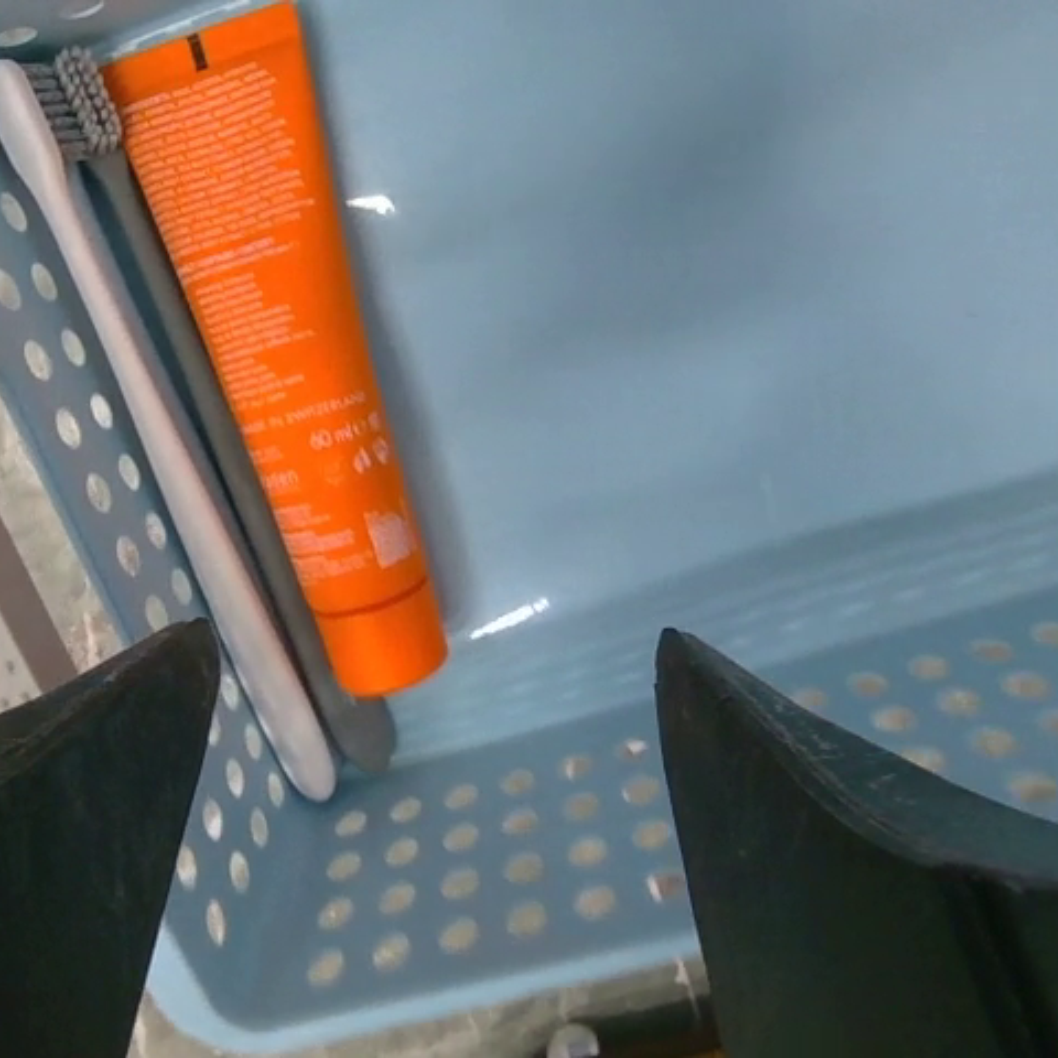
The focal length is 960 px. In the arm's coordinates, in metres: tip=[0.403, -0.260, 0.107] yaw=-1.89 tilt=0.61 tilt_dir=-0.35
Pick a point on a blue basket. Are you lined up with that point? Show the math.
Blue basket: at (884, 296)
Going straight down, the gripper lands at: (441, 502)
Gap right in the picture ≈ 0.103 m
Gap up in the picture ≈ 0.051 m
Picture right, in the arm's axes = (cos(yaw), sin(yaw)) = (cos(-1.89), sin(-1.89)) = (-0.314, -0.949)
Picture up, in the arm's axes = (-sin(yaw), cos(yaw)) = (0.949, -0.314)
Move = gap right * picture right + gap up * picture up = 0.103 * (-0.314, -0.949) + 0.051 * (0.949, -0.314) = (0.016, -0.114) m
Target = tip + move = (0.403, -0.260) + (0.016, -0.114) = (0.419, -0.374) m
Length of the move = sqrt(0.016^2 + (-0.114)^2) = 0.115 m
Lined up (within 0.02 m)? 0.115 >= 0.02, so no
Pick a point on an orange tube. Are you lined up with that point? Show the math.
Orange tube: at (217, 98)
Going straight down, the gripper lands at: (441, 502)
Gap right in the picture ≈ -0.046 m
Gap up in the picture ≈ 0.091 m
Picture right, in the arm's axes = (cos(yaw), sin(yaw)) = (cos(-1.89), sin(-1.89)) = (-0.314, -0.949)
Picture up, in the arm's axes = (-sin(yaw), cos(yaw)) = (0.949, -0.314)
Move = gap right * picture right + gap up * picture up = -0.046 * (-0.314, -0.949) + 0.091 * (0.949, -0.314) = (0.101, 0.015) m
Target = tip + move = (0.403, -0.260) + (0.101, 0.015) = (0.504, -0.245) m
Length of the move = sqrt(0.101^2 + 0.015^2) = 0.102 m
Lined up (within 0.02 m)? 0.102 >= 0.02, so no
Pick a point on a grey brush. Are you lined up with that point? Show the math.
Grey brush: at (67, 82)
Going straight down, the gripper lands at: (441, 502)
Gap right in the picture ≈ -0.076 m
Gap up in the picture ≈ 0.093 m
Picture right, in the arm's axes = (cos(yaw), sin(yaw)) = (cos(-1.89), sin(-1.89)) = (-0.314, -0.949)
Picture up, in the arm's axes = (-sin(yaw), cos(yaw)) = (0.949, -0.314)
Move = gap right * picture right + gap up * picture up = -0.076 * (-0.314, -0.949) + 0.093 * (0.949, -0.314) = (0.112, 0.043) m
Target = tip + move = (0.403, -0.260) + (0.112, 0.043) = (0.515, -0.217) m
Length of the move = sqrt(0.112^2 + 0.043^2) = 0.120 m
Lined up (within 0.02 m)? 0.120 >= 0.02, so no
